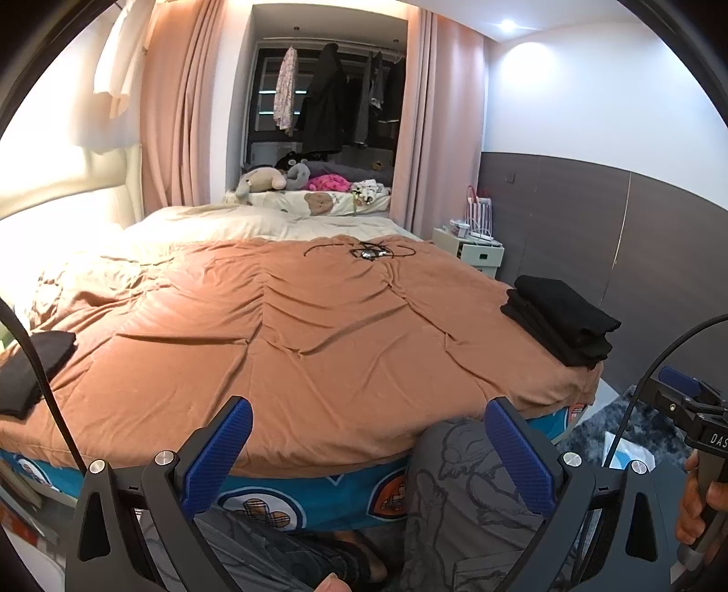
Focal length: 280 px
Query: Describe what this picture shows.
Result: A bedroom with a large bed under a brown-orange cover, folded dark cloth on it, pink curtains, and clothes hanging by a window, with gripper parts in the foreground.
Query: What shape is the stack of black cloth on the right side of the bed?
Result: It is roughly rectangular, folded into a flat stack.
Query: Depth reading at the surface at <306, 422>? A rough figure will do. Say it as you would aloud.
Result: Thirty-eight centimetres.
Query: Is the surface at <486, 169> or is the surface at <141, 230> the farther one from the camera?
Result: The surface at <486, 169>.
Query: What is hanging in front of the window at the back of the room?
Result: Clothes
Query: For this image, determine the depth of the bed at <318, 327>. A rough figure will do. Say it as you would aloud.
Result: Sixty centimetres.
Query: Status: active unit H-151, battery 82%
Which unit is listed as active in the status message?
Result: The active unit is H-151.
